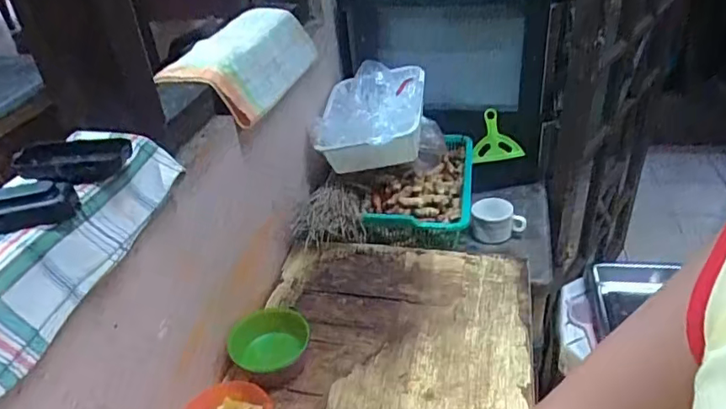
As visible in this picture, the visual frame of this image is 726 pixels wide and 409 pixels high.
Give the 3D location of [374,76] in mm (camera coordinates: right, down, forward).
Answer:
(28, -309, 1337)

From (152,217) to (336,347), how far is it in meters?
0.373

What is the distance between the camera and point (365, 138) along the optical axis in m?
1.108

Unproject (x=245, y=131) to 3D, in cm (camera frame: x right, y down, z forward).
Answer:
(-17.8, -11.1, 83.8)

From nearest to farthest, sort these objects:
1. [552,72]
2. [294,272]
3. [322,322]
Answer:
[322,322]
[294,272]
[552,72]

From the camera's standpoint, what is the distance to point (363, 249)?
1.076m

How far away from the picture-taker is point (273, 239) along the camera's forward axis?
3.270ft

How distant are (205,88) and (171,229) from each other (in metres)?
0.242

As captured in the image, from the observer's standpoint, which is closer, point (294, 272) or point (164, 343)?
point (164, 343)

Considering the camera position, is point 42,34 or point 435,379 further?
point 435,379

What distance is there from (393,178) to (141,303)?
0.658m

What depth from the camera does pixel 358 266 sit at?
1.026m

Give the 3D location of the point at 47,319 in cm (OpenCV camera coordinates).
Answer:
(-27.4, 10.0, 48.1)

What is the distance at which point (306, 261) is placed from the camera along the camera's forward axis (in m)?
1.031

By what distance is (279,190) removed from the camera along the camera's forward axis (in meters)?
1.017

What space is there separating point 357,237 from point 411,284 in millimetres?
176

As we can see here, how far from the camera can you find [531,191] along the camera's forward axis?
132.7 centimetres

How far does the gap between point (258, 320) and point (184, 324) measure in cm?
14.9

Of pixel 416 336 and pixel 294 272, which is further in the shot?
pixel 294 272

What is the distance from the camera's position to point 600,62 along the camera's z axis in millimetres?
1369

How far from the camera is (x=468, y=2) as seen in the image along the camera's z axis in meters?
1.538

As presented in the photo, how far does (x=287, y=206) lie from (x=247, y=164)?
18.4 cm

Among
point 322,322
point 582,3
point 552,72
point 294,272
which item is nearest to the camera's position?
point 322,322
